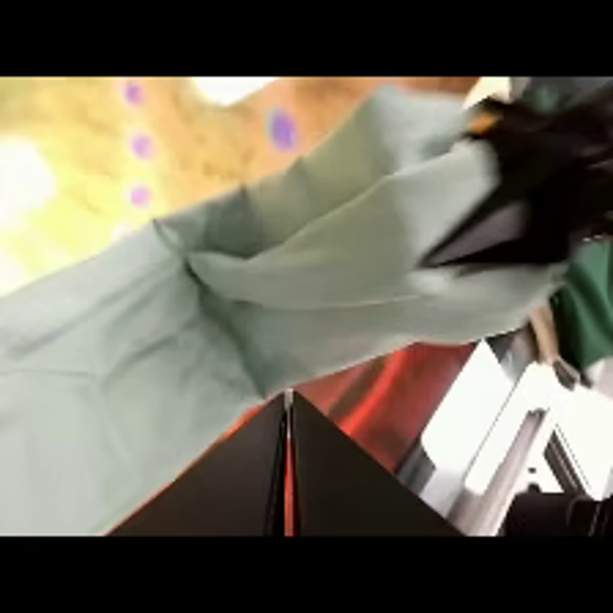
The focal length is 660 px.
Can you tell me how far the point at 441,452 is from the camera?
721 mm

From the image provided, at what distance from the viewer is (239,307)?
0.521 m

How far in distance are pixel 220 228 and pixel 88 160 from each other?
10.9 centimetres

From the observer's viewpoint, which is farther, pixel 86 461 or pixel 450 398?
pixel 450 398

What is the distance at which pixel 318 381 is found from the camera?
616 millimetres

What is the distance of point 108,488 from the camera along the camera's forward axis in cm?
46.5

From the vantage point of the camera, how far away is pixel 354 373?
65.1 cm

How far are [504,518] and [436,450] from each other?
11.7 centimetres

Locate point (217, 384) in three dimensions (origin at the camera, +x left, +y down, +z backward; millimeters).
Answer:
(55, 55, -532)

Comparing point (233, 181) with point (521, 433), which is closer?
point (233, 181)

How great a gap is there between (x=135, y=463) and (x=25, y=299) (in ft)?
0.463

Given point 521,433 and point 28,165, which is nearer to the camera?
point 28,165

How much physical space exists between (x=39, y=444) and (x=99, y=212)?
0.567 ft

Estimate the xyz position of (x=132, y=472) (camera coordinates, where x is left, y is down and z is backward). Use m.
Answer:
(0.111, 0.113, -0.479)

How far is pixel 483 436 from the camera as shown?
2.539 feet

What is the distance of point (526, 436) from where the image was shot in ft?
2.714

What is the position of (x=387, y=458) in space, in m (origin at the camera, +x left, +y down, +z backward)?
(-0.103, 0.143, -0.665)

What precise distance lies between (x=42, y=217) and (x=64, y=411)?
5.34 inches

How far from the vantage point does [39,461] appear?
0.435 metres

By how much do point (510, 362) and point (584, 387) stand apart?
0.184 metres

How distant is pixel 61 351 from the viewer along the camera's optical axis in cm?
45.7
